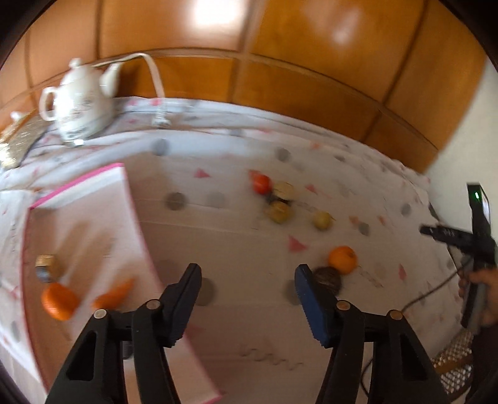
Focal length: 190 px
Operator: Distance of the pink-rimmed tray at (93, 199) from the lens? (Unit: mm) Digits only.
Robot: 207
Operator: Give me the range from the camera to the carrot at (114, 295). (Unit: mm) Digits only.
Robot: 139
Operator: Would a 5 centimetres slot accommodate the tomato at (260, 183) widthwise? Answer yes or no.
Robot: yes
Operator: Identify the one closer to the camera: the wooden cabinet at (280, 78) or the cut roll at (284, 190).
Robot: cut roll
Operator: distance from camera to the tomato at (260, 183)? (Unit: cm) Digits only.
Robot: 26.9
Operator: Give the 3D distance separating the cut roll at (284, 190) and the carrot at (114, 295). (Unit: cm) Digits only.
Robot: 24.8
